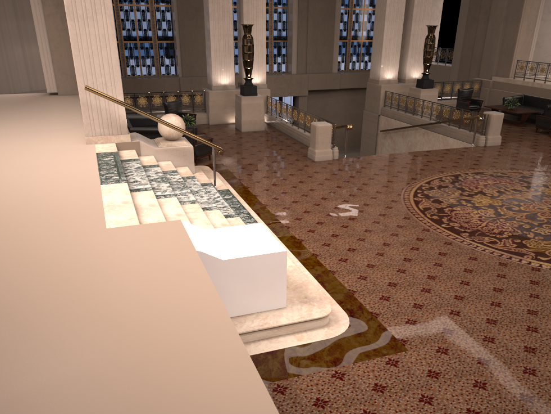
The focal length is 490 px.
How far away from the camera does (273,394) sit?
13.6ft

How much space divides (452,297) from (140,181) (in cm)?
449

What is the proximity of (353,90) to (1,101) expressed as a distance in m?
16.2

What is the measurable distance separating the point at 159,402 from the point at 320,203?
6.41m

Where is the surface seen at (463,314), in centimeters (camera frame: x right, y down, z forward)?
(209, 118, 538)

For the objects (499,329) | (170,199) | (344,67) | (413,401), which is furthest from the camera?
(344,67)

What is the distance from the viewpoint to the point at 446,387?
4.22 meters

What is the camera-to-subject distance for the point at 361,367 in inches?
177

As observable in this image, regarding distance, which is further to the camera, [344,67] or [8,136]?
[344,67]

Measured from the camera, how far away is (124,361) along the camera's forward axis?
3.04 meters

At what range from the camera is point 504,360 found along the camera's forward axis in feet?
15.1

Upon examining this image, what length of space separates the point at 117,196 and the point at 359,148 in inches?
824

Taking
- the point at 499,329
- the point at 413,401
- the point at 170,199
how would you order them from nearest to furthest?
1. the point at 413,401
2. the point at 499,329
3. the point at 170,199

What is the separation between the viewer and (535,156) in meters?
12.1

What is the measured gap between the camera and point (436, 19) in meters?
22.7

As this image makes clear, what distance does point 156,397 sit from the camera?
2730 mm

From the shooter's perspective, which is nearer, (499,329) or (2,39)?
(499,329)

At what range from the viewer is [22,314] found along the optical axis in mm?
3555

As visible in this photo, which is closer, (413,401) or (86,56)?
(413,401)

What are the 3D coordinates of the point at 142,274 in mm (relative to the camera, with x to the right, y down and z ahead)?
(-1121, 572, 4154)

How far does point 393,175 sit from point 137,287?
24.9 ft

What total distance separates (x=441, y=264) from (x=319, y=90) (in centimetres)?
1883

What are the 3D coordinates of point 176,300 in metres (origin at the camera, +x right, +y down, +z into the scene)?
(-0.76, 0.72, 3.75)
